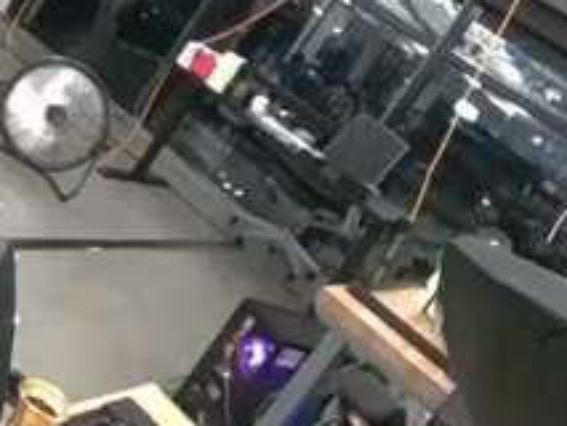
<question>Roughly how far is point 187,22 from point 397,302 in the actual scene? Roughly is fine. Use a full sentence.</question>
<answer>A straight line from point 187,22 to point 397,302 would be 3.3 m long.</answer>
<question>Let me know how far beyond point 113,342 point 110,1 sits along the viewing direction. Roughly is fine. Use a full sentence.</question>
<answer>Along the viewing axis, point 110,1 lies beyond point 113,342 by 2.2 m.</answer>
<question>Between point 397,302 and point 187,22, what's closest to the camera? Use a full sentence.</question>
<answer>In the comparison between point 397,302 and point 187,22, the closer to the camera is point 397,302.</answer>
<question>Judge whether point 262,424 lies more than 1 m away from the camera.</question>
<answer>yes</answer>
